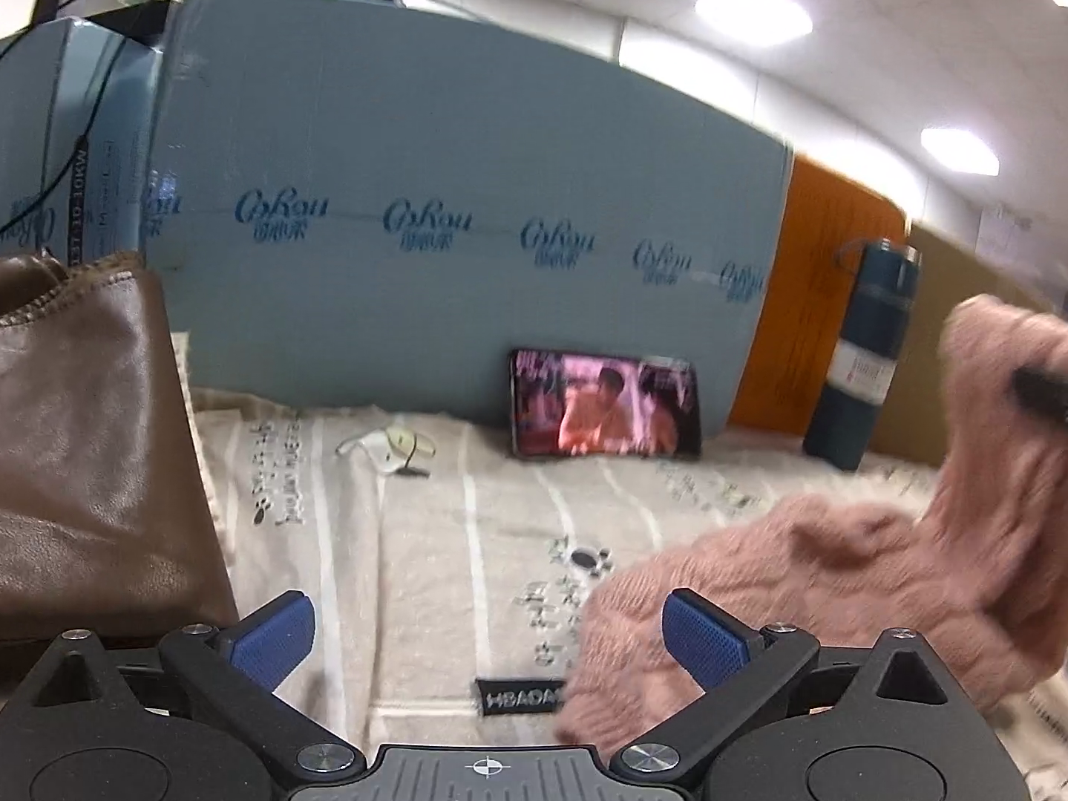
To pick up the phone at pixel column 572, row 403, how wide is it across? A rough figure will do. 7 centimetres.
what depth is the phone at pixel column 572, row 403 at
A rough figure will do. 37 centimetres.
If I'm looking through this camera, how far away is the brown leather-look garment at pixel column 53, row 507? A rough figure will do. 14 centimetres.
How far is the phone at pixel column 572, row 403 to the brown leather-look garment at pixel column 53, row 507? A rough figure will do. 31 centimetres.
